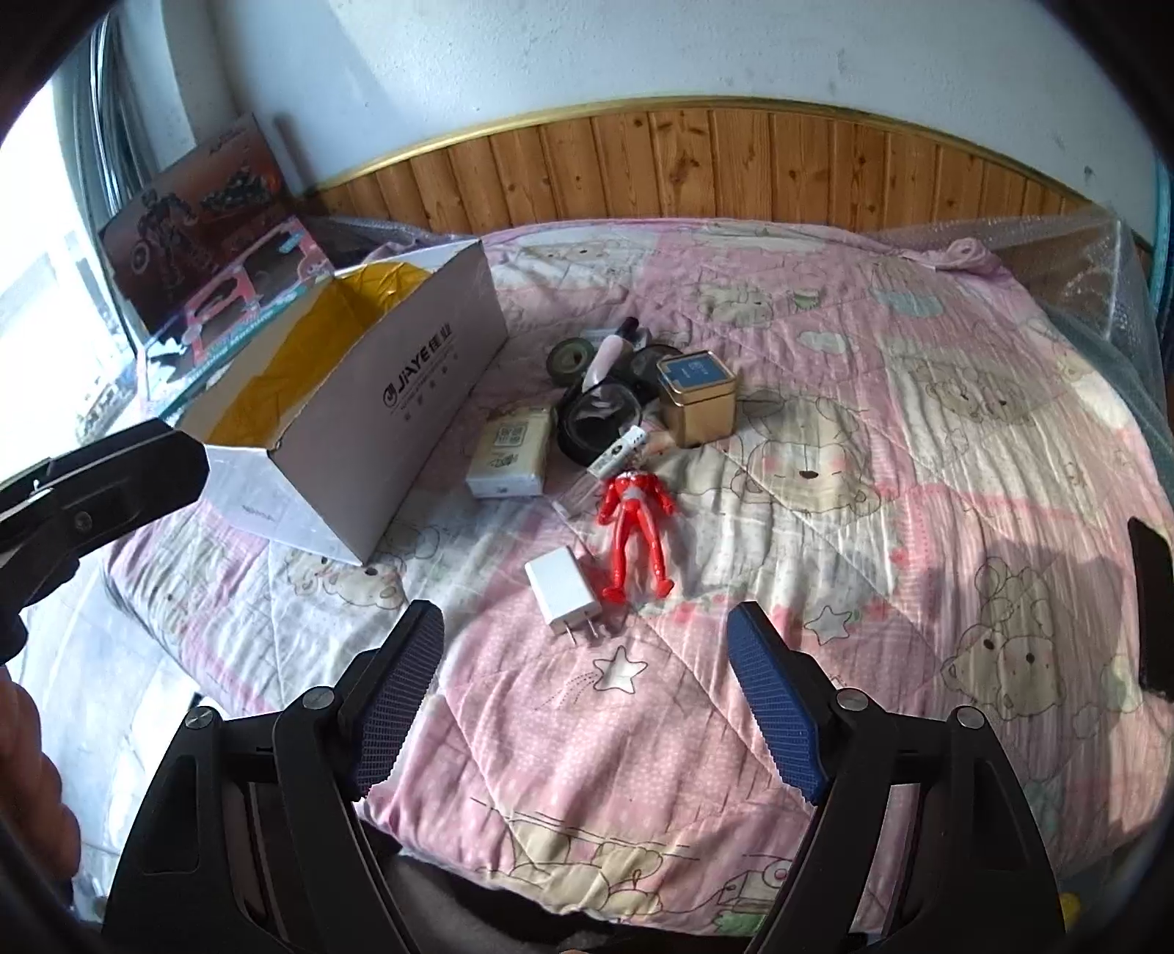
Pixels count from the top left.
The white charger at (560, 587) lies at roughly 25 centimetres from the camera.
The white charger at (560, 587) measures 3 centimetres across.
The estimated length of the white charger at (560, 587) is 5 centimetres.
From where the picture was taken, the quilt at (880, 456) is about 29 centimetres away.
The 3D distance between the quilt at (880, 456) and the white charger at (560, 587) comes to 26 centimetres.
